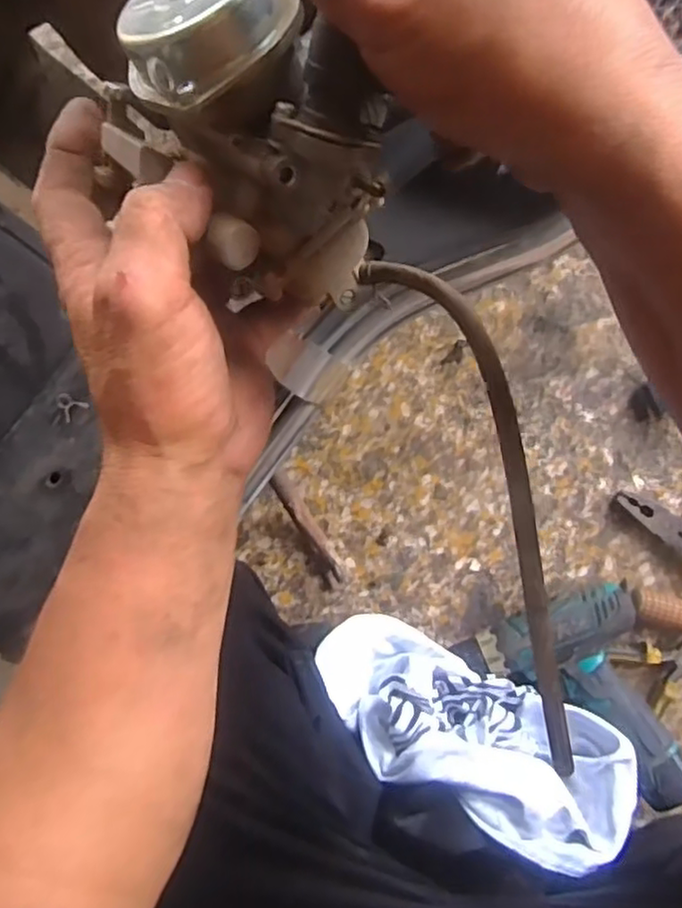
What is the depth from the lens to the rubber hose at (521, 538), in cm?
26.2
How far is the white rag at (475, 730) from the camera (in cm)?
59.2
